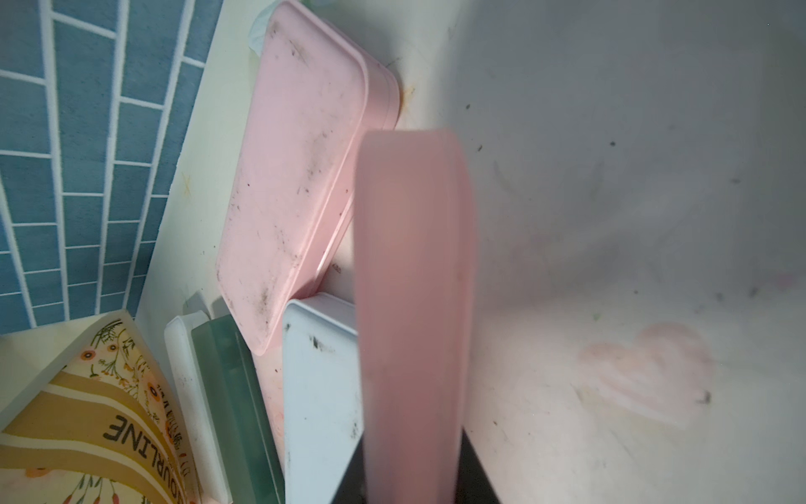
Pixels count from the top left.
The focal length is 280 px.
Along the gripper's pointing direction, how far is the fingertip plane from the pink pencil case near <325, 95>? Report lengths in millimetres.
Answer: roughly 88 mm
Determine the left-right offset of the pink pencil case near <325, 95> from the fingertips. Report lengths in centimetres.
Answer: left: 4 cm
